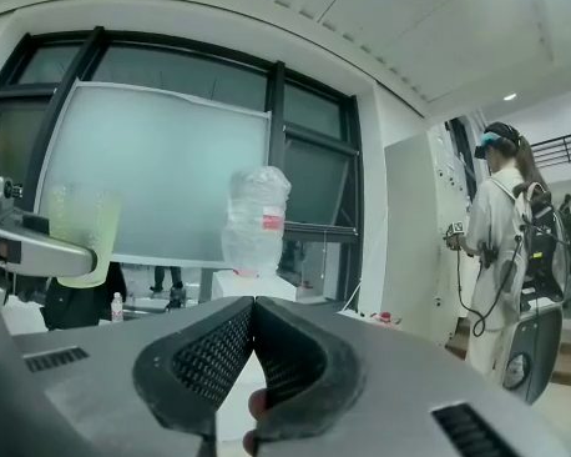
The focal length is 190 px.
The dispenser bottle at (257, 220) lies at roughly 0.73 meters from the camera.
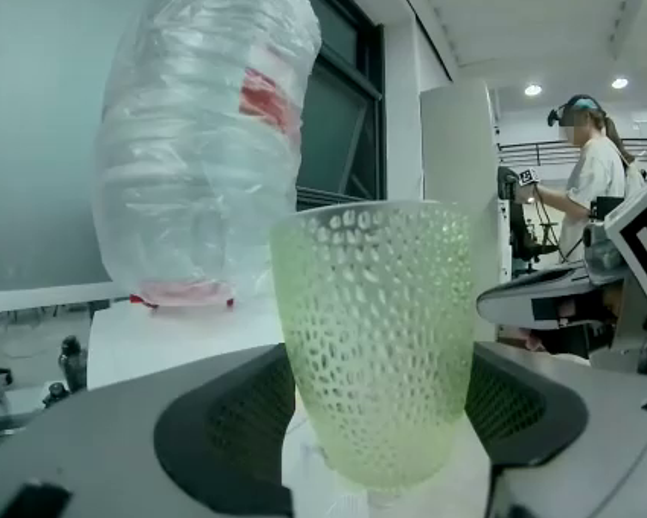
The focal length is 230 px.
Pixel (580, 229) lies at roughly 0.57 meters from the camera.
